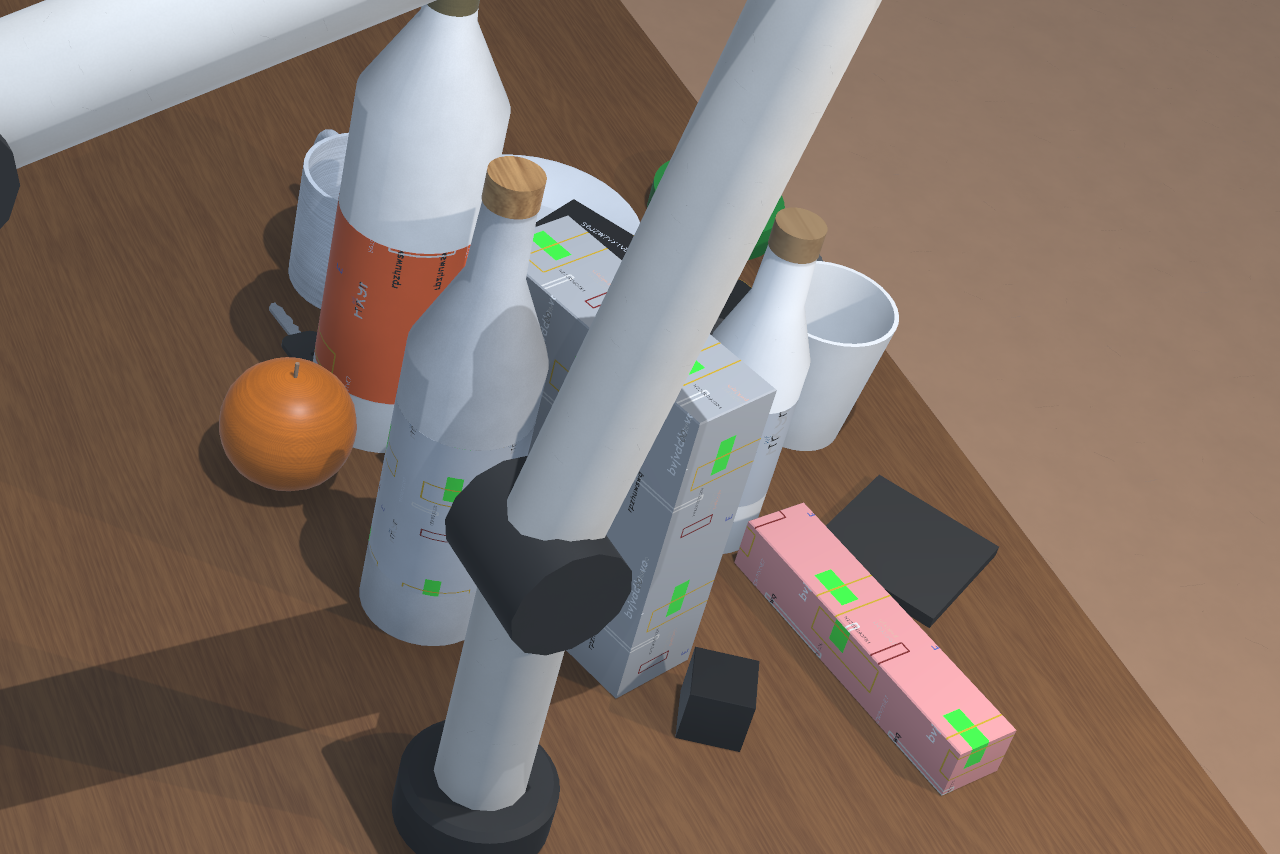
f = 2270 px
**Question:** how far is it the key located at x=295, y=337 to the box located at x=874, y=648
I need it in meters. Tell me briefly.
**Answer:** Around 0.43 m, point to point.

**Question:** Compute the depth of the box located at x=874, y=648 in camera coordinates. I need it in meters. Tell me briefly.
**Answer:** The camera is 1.31 m from the box located at x=874, y=648.

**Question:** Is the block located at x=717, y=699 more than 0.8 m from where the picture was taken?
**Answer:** Yes

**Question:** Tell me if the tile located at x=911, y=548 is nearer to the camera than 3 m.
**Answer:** Yes

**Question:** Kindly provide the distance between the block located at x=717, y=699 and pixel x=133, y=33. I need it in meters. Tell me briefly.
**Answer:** Around 0.59 m.

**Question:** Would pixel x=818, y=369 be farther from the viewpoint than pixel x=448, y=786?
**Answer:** Yes

